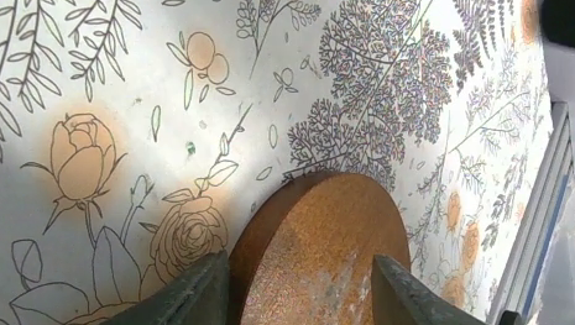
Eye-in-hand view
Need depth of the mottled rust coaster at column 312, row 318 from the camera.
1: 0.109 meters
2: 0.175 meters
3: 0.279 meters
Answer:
2: 0.175 meters
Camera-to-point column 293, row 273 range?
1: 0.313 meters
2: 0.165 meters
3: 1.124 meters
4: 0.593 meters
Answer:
2: 0.165 meters
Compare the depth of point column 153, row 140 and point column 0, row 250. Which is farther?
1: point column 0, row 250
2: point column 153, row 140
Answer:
2: point column 153, row 140
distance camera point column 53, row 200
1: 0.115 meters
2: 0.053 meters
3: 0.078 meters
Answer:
1: 0.115 meters
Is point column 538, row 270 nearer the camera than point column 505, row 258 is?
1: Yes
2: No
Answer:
2: No
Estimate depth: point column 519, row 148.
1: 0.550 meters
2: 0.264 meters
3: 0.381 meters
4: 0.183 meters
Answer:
3: 0.381 meters
